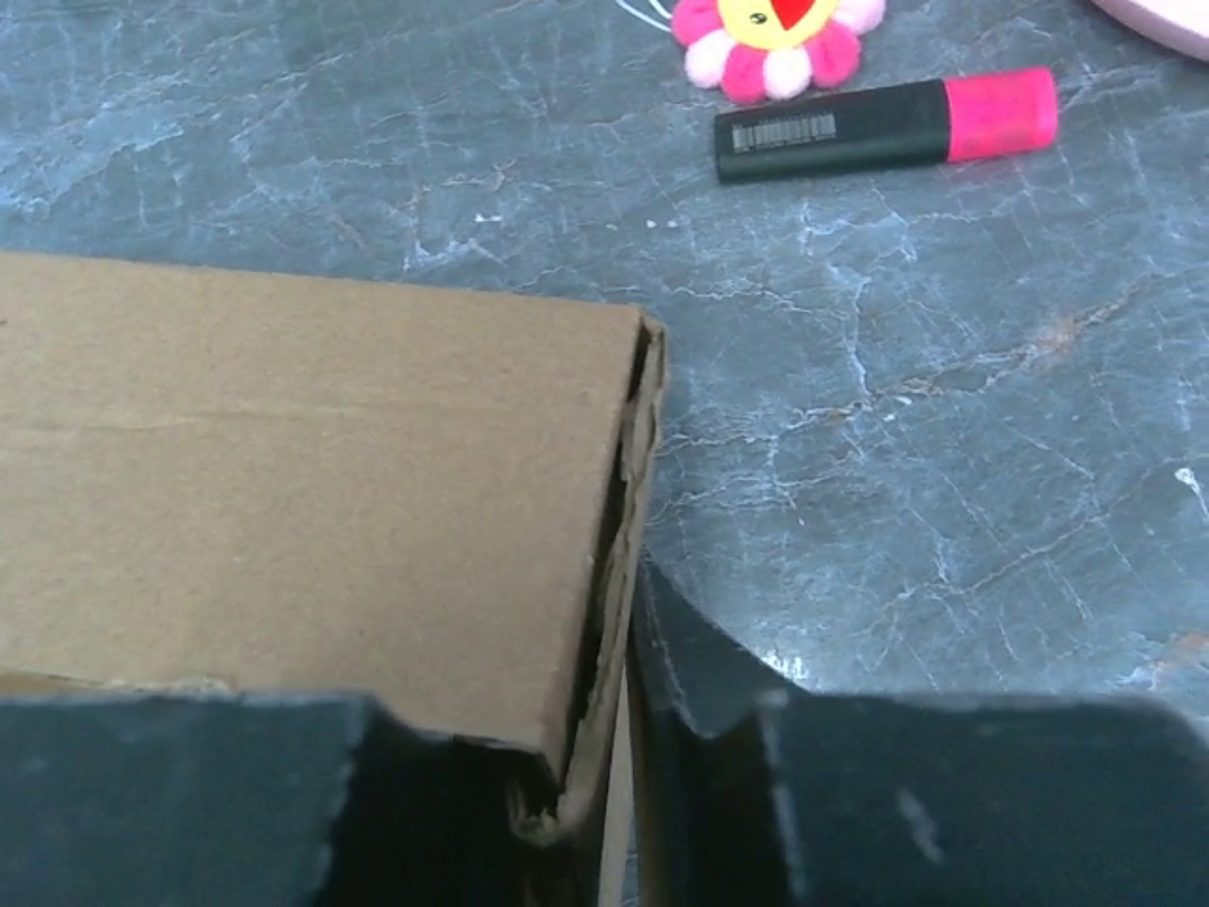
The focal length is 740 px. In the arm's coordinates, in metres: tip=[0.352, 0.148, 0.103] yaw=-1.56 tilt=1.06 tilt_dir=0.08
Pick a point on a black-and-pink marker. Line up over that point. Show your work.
Black-and-pink marker: pixel (941, 121)
Where the gripper would land: (626, 573)
Error right in the picture ≈ 0.102 m
Error up in the picture ≈ 0.138 m
Picture right, in the arm's axes = (cos(yaw), sin(yaw)) = (cos(-1.56), sin(-1.56)) = (0.011, -1.000)
Picture up, in the arm's axes = (-sin(yaw), cos(yaw)) = (1.000, 0.011)
Move = error right · picture right + error up · picture up = 0.102 · (0.011, -1.000) + 0.138 · (1.000, 0.011) = (0.139, -0.100) m
Target = tip + move = (0.352, 0.148) + (0.139, -0.100) = (0.491, 0.048) m
Length of the move = √(0.139² + (-0.100)²) = 0.171 m
Lined up before the move (within 0.02 m)? 0.171 ≥ 0.02, so no
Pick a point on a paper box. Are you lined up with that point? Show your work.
Paper box: pixel (278, 482)
Where the gripper would land: (626, 573)
Error right in the picture ≈ -0.040 m
Error up in the picture ≈ 0.008 m
Picture right, in the arm's axes = (cos(yaw), sin(yaw)) = (cos(-1.56), sin(-1.56)) = (0.011, -1.000)
Picture up, in the arm's axes = (-sin(yaw), cos(yaw)) = (1.000, 0.011)
Move = error right · picture right + error up · picture up = -0.040 · (0.011, -1.000) + 0.008 · (1.000, 0.011) = (0.008, 0.040) m
Target = tip + move = (0.352, 0.148) + (0.008, 0.040) = (0.360, 0.188) m
Length of the move = √(0.008² + 0.040²) = 0.041 m
Lined up (within 0.02 m)? 0.041 ≥ 0.02, so no
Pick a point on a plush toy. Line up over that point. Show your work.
Plush toy: pixel (752, 48)
Where the gripper would land: (626, 573)
Error right in the picture ≈ 0.046 m
Error up in the picture ≈ 0.172 m
Picture right, in the arm's axes = (cos(yaw), sin(yaw)) = (cos(-1.56), sin(-1.56)) = (0.011, -1.000)
Picture up, in the arm's axes = (-sin(yaw), cos(yaw)) = (1.000, 0.011)
Move = error right · picture right + error up · picture up = 0.046 · (0.011, -1.000) + 0.172 · (1.000, 0.011) = (0.173, -0.044) m
Target = tip + move = (0.352, 0.148) + (0.173, -0.044) = (0.525, 0.104) m
Length of the move = √(0.173² + (-0.044)²) = 0.179 m
Lined up before the move (within 0.02 m)? 0.179 ≥ 0.02, so no
